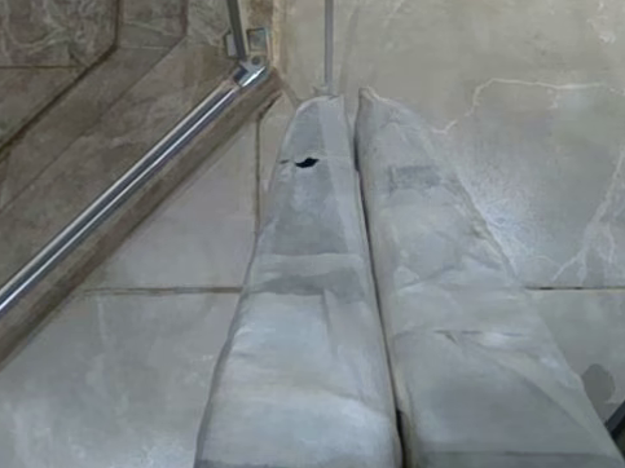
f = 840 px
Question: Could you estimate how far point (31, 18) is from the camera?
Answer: Depth: 68.7 cm.

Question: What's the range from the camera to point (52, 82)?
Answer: 67.8 cm from the camera.

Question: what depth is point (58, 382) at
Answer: Point (58, 382) sits about 64.7 cm away.

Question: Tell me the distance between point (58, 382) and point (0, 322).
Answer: About 6.7 cm apart.

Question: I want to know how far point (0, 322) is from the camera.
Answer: That's 61.8 cm.

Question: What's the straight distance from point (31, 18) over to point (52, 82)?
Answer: I'd say 6.2 cm.

